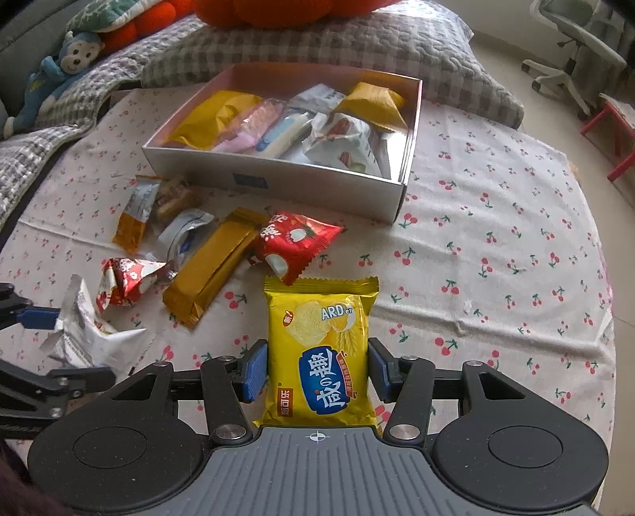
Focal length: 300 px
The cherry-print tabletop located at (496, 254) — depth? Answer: It's about 0.219 meters away.
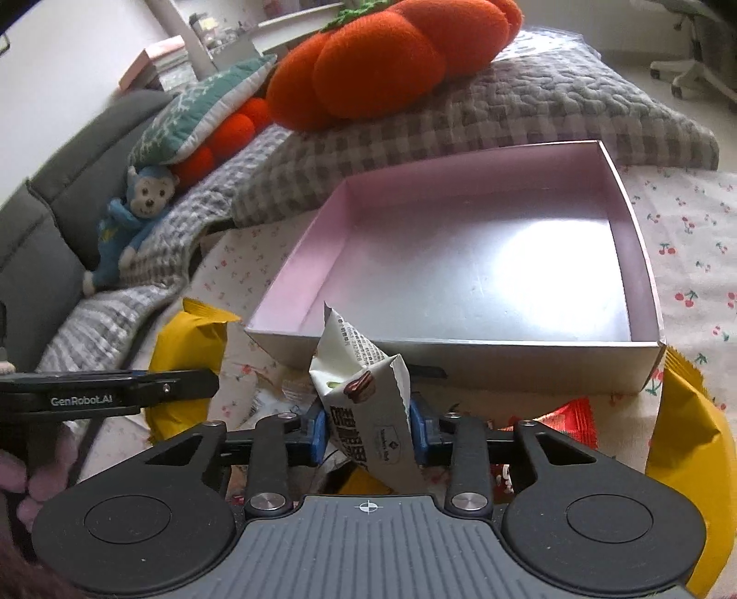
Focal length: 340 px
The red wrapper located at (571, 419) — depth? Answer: It's about 0.121 meters away.
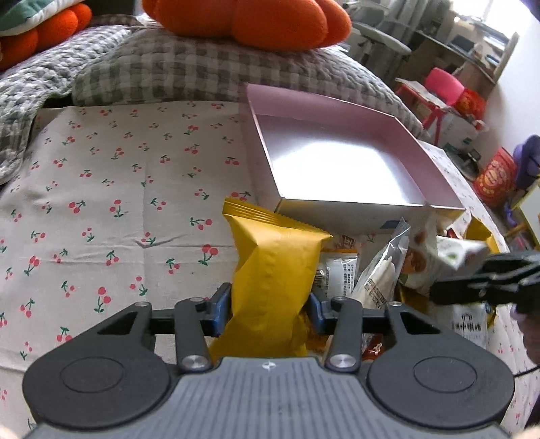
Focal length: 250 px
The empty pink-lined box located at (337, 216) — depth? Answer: It's about 0.190 meters away.
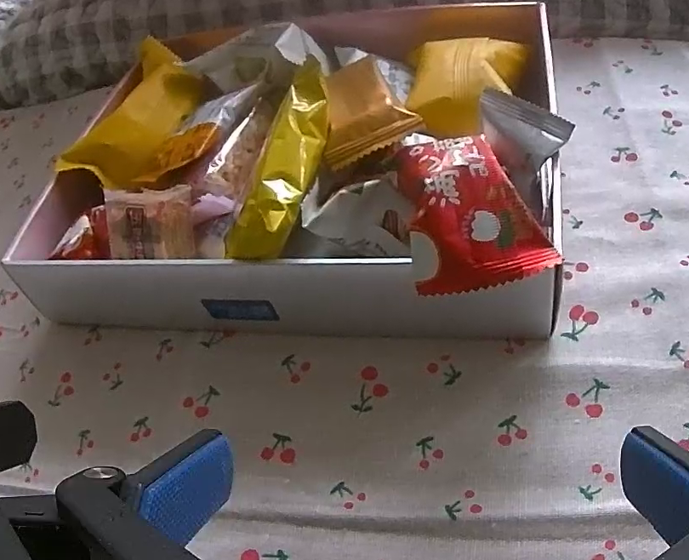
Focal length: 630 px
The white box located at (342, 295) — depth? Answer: It's about 0.237 meters away.
